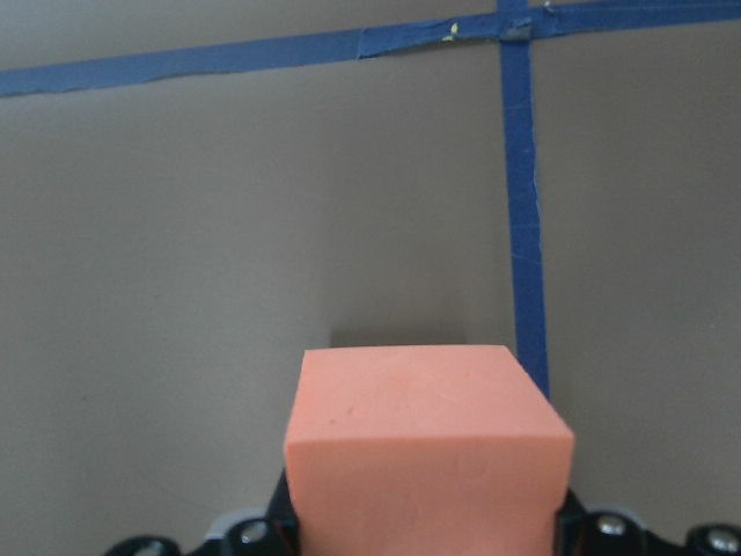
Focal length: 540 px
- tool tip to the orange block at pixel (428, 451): 5.2 centimetres
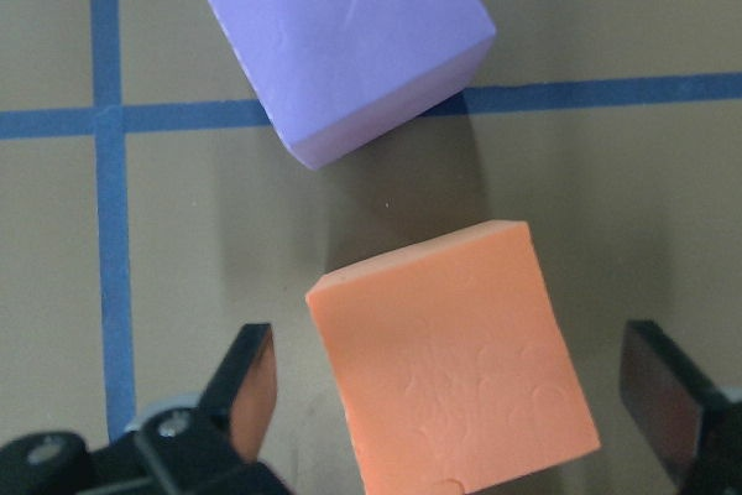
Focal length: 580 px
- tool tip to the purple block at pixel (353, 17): 8.9 centimetres
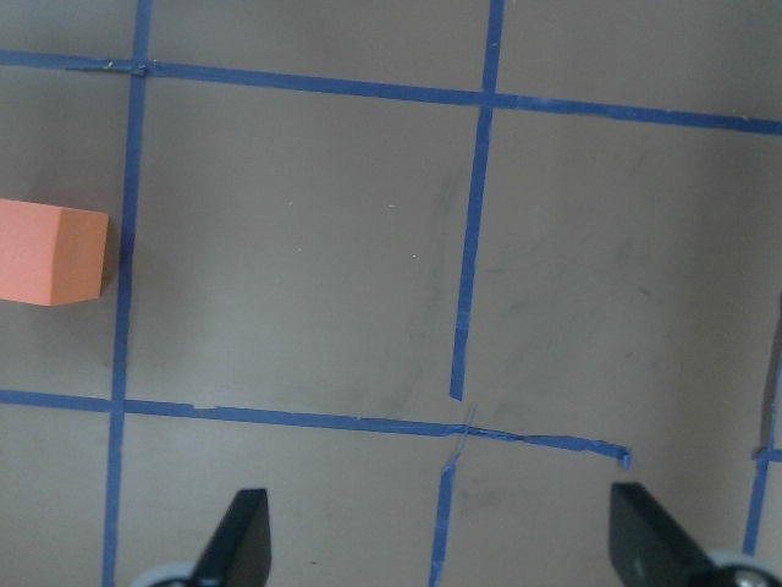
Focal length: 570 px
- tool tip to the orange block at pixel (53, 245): 29.8 centimetres
